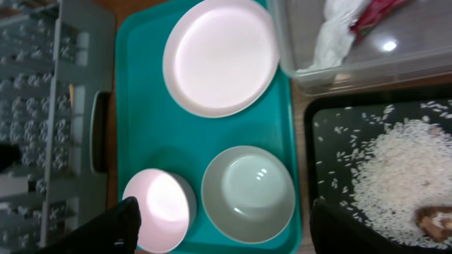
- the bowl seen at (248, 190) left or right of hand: right
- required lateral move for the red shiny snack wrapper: right
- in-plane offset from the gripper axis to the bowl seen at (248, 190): 3.4 centimetres to the right; 14.6 centimetres down
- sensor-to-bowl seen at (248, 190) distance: 32.4 centimetres
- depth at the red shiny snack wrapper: 26.7 centimetres
